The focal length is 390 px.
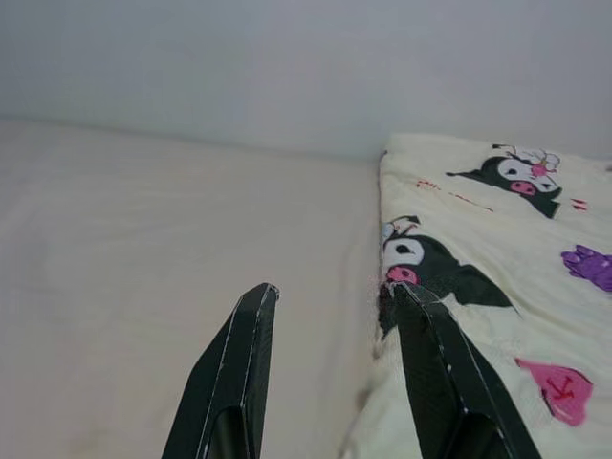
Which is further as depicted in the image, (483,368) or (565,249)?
(565,249)

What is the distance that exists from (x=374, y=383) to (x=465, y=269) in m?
0.207

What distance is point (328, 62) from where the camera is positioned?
889 millimetres

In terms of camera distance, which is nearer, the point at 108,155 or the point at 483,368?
the point at 483,368

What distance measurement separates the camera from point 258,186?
32.41 inches

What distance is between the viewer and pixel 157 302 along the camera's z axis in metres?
0.513

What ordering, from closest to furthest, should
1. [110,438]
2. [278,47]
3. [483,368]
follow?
[483,368] → [110,438] → [278,47]

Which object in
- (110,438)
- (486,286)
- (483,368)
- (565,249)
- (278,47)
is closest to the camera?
(483,368)

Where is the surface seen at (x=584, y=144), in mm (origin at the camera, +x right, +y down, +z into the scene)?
(636, -196, 902)

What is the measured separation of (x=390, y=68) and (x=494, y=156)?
0.302m

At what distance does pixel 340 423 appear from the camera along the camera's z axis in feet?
1.263

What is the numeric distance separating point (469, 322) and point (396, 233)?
7.68 inches

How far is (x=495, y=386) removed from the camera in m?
0.072

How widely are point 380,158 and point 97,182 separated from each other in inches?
25.15

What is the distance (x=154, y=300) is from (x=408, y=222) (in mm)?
390

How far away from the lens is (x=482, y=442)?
6.7cm

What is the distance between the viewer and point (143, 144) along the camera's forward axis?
3.245 ft

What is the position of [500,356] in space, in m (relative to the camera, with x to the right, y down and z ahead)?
(0.198, 0.131, 0.405)

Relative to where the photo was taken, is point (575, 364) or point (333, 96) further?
point (333, 96)

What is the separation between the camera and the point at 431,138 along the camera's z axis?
921 millimetres

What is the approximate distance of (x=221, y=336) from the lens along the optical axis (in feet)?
0.272

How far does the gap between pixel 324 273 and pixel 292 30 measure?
58.2 cm

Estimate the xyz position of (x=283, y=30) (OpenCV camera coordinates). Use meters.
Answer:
(-0.057, -0.442, 0.867)
